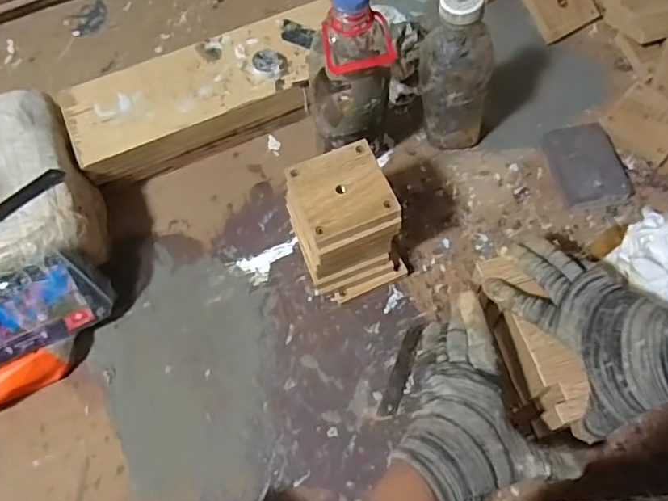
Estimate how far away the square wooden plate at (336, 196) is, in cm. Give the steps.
Opposite edges: (292, 226), (386, 178)
True size ≈ 9.6 cm
Apparent size = sqrt((386 - 292)^2 + (226 - 178)^2) = 106 px
Focal length ≈ 530 px
Depth = focal length * true size / apparent size = 530 * 9.6 / 106 = 48.0 cm
